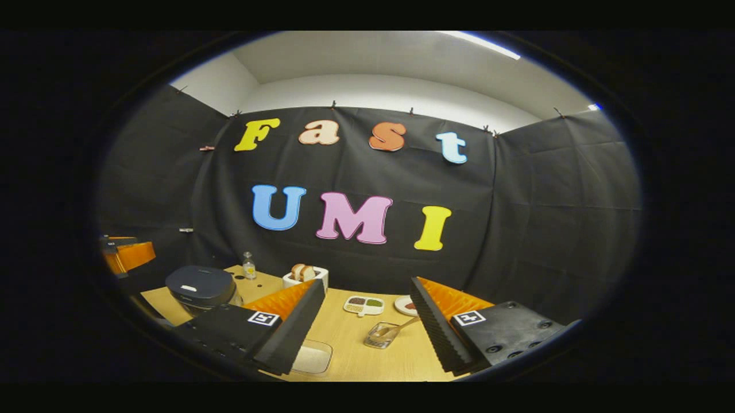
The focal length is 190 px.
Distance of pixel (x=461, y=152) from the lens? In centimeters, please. approximately 91.9cm
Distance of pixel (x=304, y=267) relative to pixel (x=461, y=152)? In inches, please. approximately 41.6in
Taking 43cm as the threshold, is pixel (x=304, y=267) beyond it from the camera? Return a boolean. true
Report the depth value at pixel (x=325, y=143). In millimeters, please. approximately 929mm
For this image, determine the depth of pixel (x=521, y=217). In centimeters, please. approximately 74.5cm
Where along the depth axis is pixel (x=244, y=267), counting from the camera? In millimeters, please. approximately 769mm
